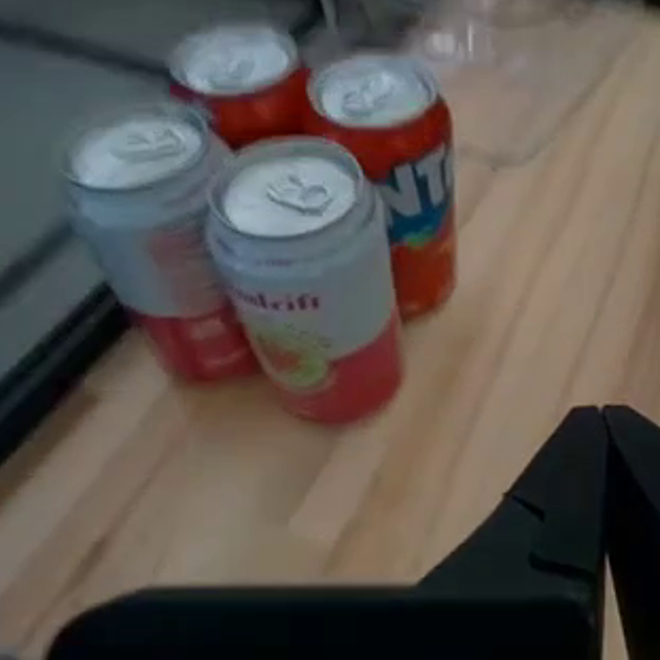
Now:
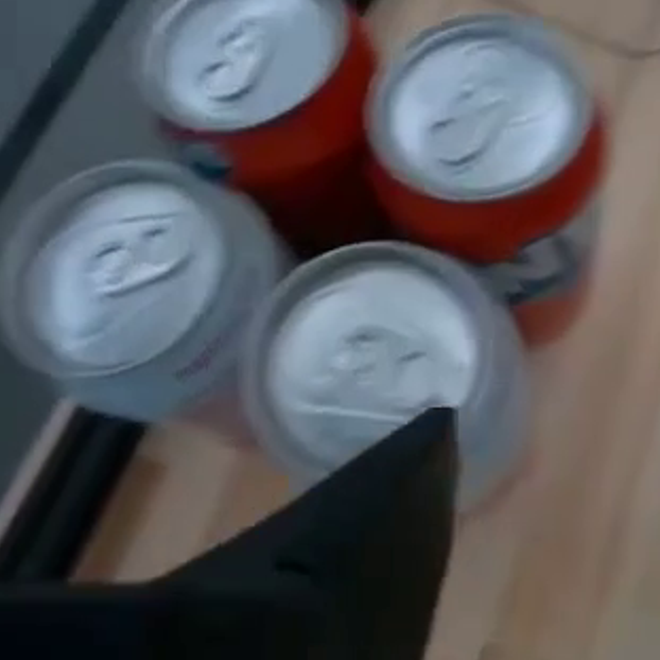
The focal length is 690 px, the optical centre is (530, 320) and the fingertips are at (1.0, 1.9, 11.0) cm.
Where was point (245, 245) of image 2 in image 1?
[216, 150]
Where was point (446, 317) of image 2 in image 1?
[343, 178]
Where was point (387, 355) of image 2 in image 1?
[304, 190]
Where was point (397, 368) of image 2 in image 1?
[310, 196]
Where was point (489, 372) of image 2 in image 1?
[362, 208]
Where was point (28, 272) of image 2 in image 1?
[81, 137]
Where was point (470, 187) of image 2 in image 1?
[364, 125]
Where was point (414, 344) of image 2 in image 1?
[322, 187]
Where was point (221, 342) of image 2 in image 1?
[194, 193]
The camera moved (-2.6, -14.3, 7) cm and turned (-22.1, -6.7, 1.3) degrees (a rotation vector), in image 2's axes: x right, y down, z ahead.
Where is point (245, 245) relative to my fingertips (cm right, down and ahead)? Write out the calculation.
In image 1: (216, 150)
Lens distortion: small
Without the rotation = (216, 150) rotated by (22.1, 6.7, -1.3) degrees = (253, -154)
Parallax in y = -154 - 245 = -399 px
Pixels from centre = -154 - 320 = -474 px
Depth = (focal length × move down - pixels from centre × move ahead) / parallax = (690 × (-14.3) - (-474) × 7) / (-399) = (-9867 - (-3318)) / (-399) = -6549 / (-399) = 16.4 cm
Right of the camera = (x - centre x) × depth / focal length = (245 - 530) × 16.4 / 690 = -6.8 cm
Down from the camera = (y - centre y) × depth / focal length = (245 - 320) × 16.4 / 690 = -1.8 cm
From the fingertips = (right, down, depth) - fingertips = (-6.8, -1.8, 16.4) - (1.0, 1.9, 11.0) = (-7.8, -3.7, 5.4) cm
Between the fingers? no
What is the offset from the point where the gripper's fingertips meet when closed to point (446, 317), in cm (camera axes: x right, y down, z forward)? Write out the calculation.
In image 1: (343, 178)
Lens distortion: small
Without the rotation = (343, 178) rotated by (22.1, 6.7, -1.3) degrees = (397, -127)
Parallax in y = -127 - 317 = -444 px
Pixels from centre = -127 - 320 = -447 px
Depth = (focal length × move down - pixels from centre × move ahead) / parallax = (690 × (-14.3) - (-447) × 7) / (-444) = (-9867 - (-3129)) / (-444) = -6738 / (-444) = 15.2 cm
Right of the camera = (x - centre x) × depth / focal length = (446 - 530) × 15.2 / 690 = -1.9 cm
Down from the camera = (y - centre y) × depth / focal length = (317 - 320) × 15.2 / 690 = -0.1 cm
From the fingertips = (right, down, depth) - fingertips = (-1.9, -0.1, 15.2) - (1.0, 1.9, 11.0) = (-2.9, -2.0, 4.2) cm
Between the fingers? no
